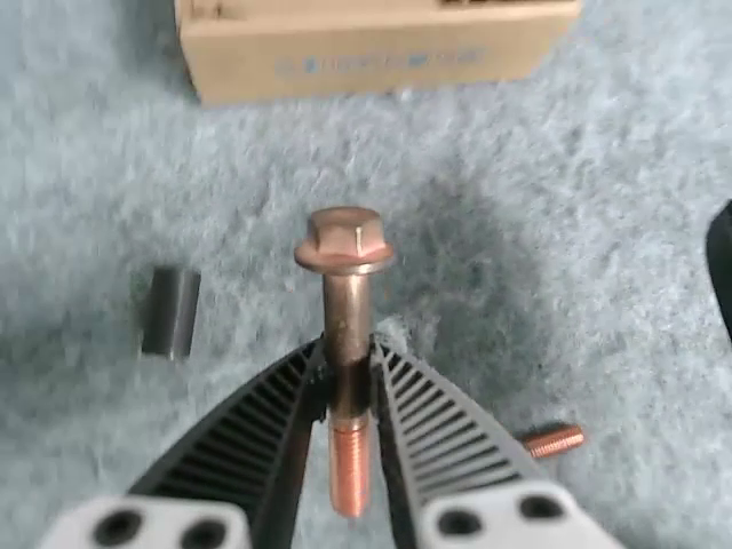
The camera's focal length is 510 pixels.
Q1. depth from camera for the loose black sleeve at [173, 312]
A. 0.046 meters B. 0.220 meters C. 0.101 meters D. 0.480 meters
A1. B.

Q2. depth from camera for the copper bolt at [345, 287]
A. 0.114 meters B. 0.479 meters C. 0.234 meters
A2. A.

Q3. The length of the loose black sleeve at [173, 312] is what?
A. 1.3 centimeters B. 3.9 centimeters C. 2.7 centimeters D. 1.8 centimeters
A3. B.

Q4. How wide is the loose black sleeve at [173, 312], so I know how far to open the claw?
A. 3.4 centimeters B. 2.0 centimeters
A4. B.

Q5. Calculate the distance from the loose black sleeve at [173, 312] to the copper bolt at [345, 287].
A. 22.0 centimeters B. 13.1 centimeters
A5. B.

